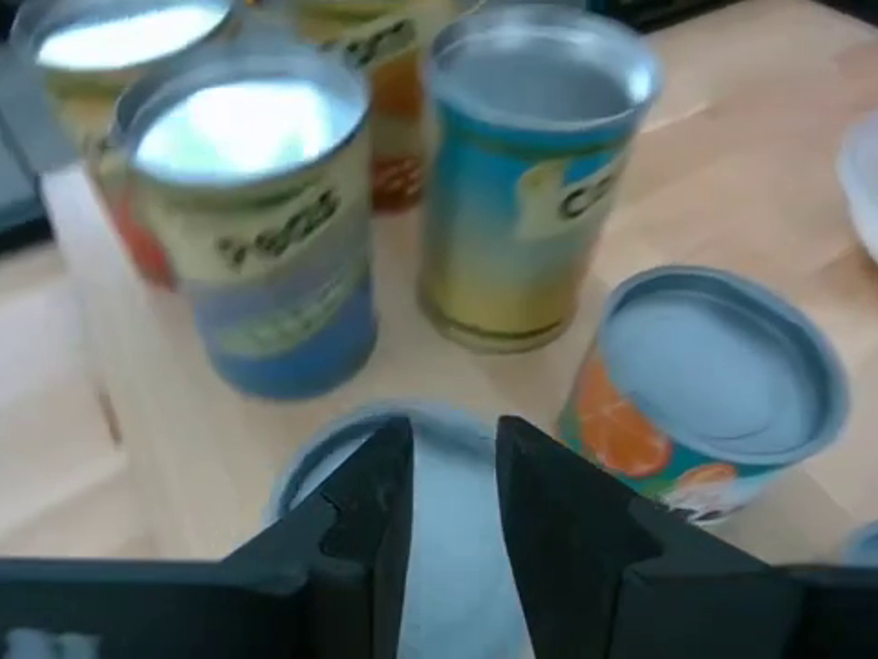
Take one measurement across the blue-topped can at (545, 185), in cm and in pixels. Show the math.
True size ≈ 6.0 cm
Edges: (440, 145), (609, 210)
Size in the image = √((609 - 440)² + (210 - 145)²) = 181 px
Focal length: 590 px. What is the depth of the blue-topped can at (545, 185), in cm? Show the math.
Distance = focal length × true size / size in the image = 590 × 6.0 / 181 = 19.6 cm
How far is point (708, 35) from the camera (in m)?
0.51
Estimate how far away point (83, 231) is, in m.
0.28
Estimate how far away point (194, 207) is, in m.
0.15
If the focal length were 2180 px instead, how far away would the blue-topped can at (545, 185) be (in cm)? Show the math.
Distance = focal length × true size / size in the image = 2180 × 6.0 / 181 = 72.3 cm
